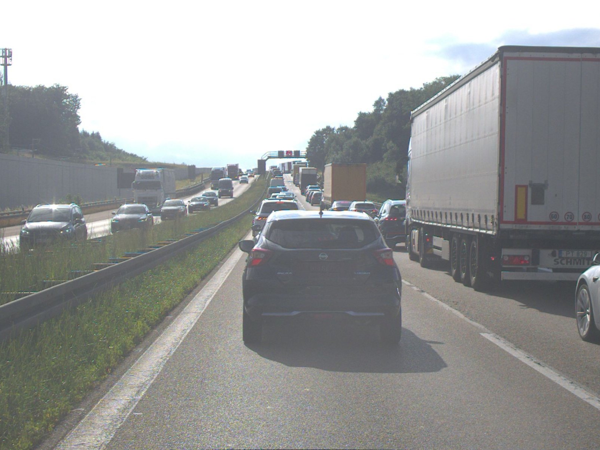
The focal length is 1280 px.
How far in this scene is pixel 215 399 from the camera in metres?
10.1

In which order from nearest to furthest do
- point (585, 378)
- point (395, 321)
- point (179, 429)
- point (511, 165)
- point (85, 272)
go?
point (179, 429) < point (585, 378) < point (395, 321) < point (85, 272) < point (511, 165)

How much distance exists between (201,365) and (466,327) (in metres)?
4.92

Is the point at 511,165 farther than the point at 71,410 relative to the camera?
Yes

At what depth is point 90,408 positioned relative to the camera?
982 cm

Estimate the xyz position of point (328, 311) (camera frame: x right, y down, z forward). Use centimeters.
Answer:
(30, 90, 1344)

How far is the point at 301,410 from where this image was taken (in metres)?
9.57

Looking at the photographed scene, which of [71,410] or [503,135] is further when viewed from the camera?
[503,135]

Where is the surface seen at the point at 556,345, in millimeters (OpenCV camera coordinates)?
(2845, 1322, 14266)

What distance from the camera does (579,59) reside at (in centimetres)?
2016

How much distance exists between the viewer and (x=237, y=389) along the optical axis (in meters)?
10.7

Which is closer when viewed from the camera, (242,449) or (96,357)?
(242,449)

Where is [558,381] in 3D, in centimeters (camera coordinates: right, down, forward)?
(226, 136, 1127)

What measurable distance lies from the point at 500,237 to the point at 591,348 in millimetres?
8458

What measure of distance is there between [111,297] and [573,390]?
653cm

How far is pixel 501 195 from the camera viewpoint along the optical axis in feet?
68.3

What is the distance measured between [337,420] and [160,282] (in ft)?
31.6

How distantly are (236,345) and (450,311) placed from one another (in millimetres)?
5409

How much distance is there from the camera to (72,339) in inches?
429

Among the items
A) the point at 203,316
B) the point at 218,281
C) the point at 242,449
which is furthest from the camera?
the point at 218,281

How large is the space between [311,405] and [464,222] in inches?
631

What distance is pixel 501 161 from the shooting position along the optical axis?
20881 millimetres

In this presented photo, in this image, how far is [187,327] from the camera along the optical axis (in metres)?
15.9
